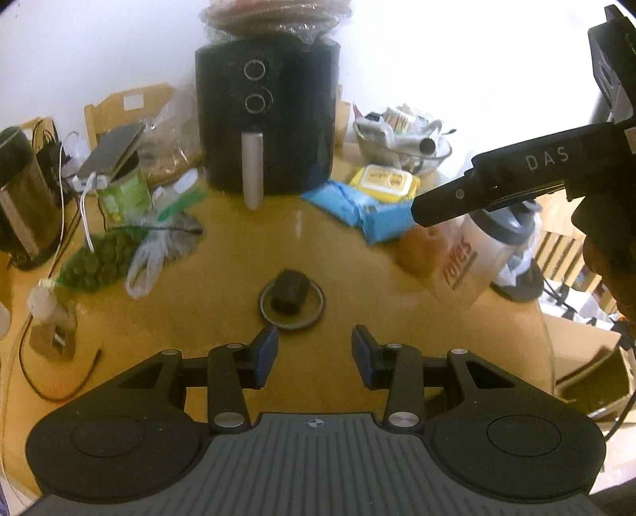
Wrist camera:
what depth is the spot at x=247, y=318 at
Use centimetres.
36.9 centimetres

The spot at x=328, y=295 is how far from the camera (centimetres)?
40.4 centimetres

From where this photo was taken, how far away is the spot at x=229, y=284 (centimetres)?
40.2 centimetres

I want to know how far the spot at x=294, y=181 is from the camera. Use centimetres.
52.5 centimetres

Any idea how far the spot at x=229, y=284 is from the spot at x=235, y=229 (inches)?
4.6 inches

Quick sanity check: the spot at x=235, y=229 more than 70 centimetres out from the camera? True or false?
false

